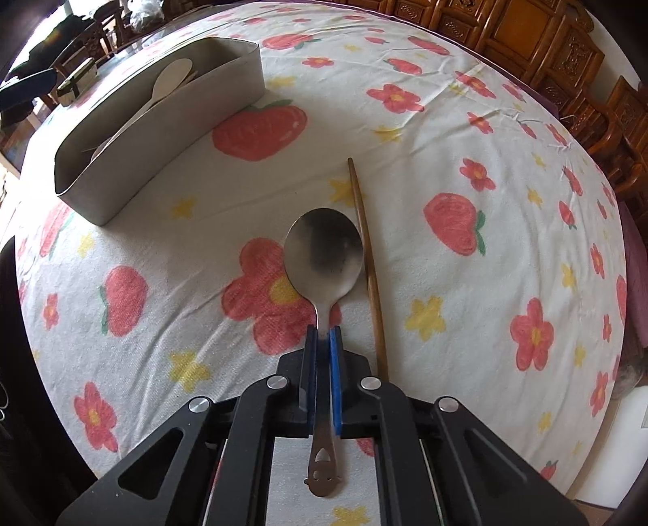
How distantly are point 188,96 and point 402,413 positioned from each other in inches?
8.66

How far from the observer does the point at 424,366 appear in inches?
4.93

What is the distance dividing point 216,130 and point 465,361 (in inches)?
9.95

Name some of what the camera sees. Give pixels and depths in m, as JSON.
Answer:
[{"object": "metal spoon", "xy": [323, 251], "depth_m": 0.134}, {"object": "tray", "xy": [162, 133], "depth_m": 0.136}, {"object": "wooden chopstick", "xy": [367, 259], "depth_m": 0.141}]

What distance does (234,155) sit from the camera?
0.164 meters

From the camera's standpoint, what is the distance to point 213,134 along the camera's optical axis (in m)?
0.171

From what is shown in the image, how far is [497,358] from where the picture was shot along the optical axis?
12.6 centimetres

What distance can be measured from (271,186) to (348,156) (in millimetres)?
60

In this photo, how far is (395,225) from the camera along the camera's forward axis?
150 millimetres

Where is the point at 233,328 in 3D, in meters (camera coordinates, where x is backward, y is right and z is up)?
(-0.128, -0.049, -0.030)

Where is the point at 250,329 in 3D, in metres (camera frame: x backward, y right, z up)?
(-0.129, -0.039, -0.031)

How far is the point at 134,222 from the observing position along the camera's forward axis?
0.146 meters

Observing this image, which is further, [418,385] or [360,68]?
[360,68]

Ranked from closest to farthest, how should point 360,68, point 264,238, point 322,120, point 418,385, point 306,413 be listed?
point 306,413
point 418,385
point 264,238
point 322,120
point 360,68

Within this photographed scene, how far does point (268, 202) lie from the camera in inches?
5.97

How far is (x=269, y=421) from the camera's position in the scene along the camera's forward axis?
6.3 cm

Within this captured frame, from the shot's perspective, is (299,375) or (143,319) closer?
(299,375)

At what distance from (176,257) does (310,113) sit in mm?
155
